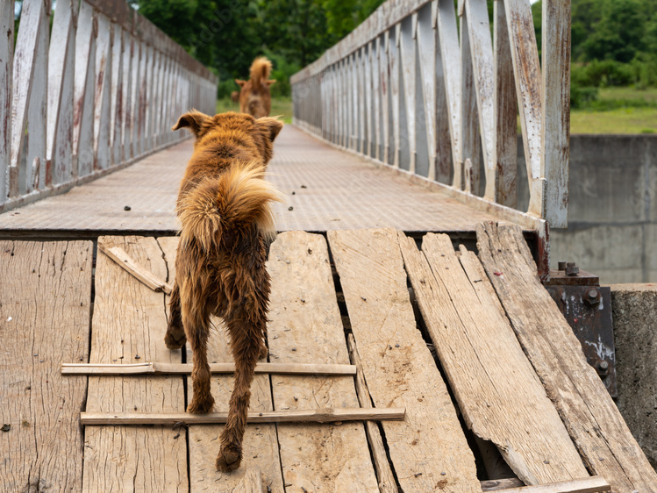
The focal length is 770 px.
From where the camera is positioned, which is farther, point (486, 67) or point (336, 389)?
point (486, 67)

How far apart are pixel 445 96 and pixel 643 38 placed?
31063mm

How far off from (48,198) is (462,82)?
329 centimetres

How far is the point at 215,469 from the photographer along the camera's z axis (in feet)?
9.09

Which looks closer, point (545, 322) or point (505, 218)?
point (545, 322)

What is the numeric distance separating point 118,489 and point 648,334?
276 cm

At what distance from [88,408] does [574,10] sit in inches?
1667

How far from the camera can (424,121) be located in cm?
836

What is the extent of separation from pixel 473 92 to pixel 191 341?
406 centimetres

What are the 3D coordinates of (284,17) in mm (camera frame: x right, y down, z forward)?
(-2575, -13416, 45311)

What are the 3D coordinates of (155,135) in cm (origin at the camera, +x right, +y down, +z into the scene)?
(-314, -202, 1401)

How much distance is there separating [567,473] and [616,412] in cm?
50

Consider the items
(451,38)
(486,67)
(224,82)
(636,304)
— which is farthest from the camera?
(224,82)

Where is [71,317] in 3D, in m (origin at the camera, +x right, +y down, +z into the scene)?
(-1.18, 0.32, 3.53)

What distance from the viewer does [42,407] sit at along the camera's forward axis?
9.99 feet

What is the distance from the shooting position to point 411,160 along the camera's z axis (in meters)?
8.10

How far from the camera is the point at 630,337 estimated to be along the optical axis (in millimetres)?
4013

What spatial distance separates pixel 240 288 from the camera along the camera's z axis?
272 cm

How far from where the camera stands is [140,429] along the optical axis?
9.73ft

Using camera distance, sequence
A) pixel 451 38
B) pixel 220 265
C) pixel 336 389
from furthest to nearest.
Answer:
pixel 451 38 → pixel 336 389 → pixel 220 265

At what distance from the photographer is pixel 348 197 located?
20.5 feet

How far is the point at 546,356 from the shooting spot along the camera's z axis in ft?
11.3
